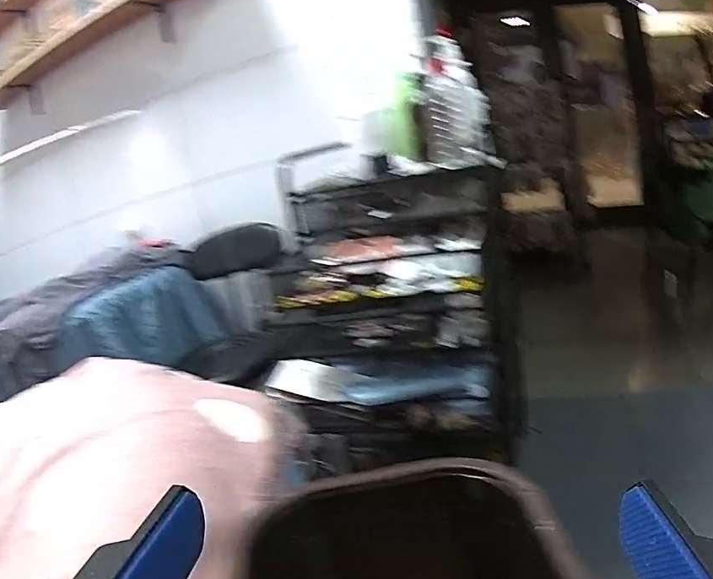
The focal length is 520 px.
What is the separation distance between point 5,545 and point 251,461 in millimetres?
233

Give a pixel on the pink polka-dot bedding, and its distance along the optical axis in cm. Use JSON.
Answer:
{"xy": [6, 491], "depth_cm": 34.5}

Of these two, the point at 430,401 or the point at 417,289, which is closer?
the point at 417,289

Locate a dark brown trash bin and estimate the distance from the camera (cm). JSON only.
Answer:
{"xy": [392, 500], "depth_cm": 36.5}

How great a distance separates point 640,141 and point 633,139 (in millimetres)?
66

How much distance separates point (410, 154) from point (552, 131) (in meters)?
2.537

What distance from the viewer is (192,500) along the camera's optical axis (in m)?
0.106

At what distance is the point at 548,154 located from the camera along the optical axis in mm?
3110

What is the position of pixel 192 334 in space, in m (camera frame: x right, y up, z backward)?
(-0.457, -0.117, -1.398)

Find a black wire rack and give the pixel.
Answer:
(402,281)

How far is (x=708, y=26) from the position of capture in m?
3.111

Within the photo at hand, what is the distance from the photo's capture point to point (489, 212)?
81.2 cm

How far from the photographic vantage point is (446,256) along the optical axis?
755 millimetres

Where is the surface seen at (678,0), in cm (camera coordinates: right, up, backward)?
(248.8, 245.3, -313.8)

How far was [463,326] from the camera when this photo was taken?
0.743 meters

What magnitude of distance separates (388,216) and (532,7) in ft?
11.880

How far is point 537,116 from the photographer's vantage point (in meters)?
3.060

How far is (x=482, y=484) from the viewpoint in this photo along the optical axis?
348mm

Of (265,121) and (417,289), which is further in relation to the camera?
(265,121)

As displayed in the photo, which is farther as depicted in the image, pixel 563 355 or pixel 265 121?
pixel 563 355
